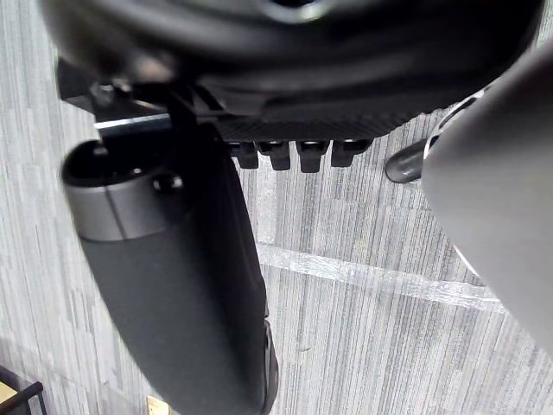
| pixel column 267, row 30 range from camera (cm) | 4.0 |
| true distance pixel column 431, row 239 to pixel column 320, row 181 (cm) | 26.8 |
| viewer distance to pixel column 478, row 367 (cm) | 57.6 |
